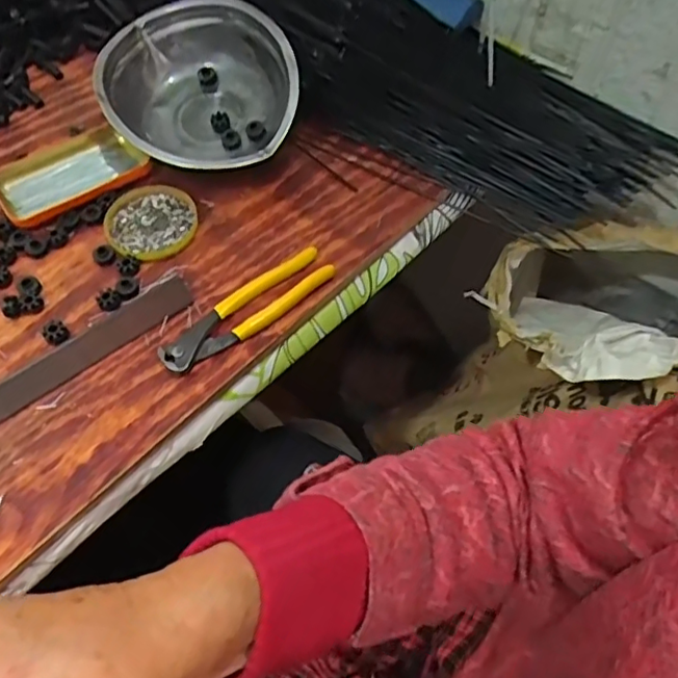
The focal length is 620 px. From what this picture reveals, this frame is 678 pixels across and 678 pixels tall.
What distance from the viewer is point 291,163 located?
628mm

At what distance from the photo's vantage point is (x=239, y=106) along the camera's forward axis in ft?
2.233

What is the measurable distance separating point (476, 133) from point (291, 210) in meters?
0.211

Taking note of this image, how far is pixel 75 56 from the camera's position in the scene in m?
0.740

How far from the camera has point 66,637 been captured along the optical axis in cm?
16.9

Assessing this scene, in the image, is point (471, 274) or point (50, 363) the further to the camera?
point (471, 274)

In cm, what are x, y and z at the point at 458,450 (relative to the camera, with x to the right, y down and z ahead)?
(6.1, 5.7, 31.7)

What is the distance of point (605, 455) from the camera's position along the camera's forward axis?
0.276 meters

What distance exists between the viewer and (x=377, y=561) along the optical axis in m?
0.255

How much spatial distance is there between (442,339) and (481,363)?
24.2 centimetres

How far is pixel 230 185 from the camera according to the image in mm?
612

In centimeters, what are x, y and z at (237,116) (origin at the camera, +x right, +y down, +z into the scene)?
(-10.8, -23.6, 66.3)

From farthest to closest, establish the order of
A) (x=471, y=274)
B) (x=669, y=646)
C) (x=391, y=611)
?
(x=471, y=274)
(x=391, y=611)
(x=669, y=646)

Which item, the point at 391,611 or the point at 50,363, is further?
the point at 50,363

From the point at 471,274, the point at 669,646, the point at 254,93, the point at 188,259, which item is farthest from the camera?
the point at 471,274

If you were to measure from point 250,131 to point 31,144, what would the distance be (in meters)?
0.238

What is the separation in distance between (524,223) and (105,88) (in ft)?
1.440

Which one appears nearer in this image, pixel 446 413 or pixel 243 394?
pixel 243 394

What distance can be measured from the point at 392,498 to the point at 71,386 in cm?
33.8

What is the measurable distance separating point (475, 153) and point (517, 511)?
430mm

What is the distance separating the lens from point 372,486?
10.86 inches

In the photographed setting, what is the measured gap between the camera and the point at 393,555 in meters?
0.261

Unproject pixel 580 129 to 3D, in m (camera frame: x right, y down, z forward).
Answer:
(0.260, -0.225, 0.671)
